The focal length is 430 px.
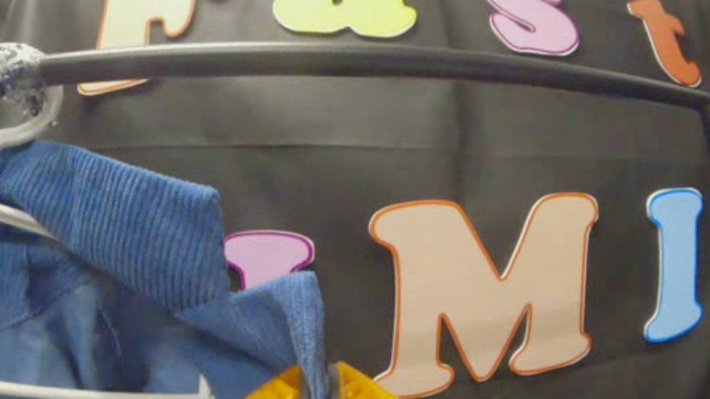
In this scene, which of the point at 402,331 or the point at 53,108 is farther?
the point at 402,331

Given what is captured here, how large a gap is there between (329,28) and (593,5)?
569mm

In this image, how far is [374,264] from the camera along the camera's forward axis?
51.7 centimetres

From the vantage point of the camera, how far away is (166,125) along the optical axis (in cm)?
54.7

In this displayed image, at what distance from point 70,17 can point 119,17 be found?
11.0 cm

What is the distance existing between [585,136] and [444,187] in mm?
270

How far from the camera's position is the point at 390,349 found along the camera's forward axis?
50.0 cm

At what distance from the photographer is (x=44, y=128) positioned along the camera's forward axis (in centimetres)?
16.5

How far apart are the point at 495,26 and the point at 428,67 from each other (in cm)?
56.8

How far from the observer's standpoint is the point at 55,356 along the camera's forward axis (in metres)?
0.152

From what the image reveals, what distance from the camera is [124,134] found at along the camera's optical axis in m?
0.542

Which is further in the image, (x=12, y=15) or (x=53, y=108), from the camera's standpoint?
(x=12, y=15)

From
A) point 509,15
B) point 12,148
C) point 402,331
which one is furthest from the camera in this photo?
point 509,15

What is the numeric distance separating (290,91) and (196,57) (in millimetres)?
404

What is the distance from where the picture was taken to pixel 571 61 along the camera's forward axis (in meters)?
0.646

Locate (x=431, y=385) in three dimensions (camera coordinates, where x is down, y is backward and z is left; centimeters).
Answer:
(27.6, -50.0, -10.5)

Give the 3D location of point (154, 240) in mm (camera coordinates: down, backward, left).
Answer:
(19, -155, 80)

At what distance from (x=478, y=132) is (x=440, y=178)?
0.334 ft

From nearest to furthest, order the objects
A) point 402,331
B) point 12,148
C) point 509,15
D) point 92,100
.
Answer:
point 12,148, point 402,331, point 92,100, point 509,15

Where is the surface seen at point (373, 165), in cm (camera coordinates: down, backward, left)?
(-5.0, -54.6, -2.5)

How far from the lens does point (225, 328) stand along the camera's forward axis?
0.517 ft

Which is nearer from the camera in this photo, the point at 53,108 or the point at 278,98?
the point at 53,108

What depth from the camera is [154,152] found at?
537 millimetres
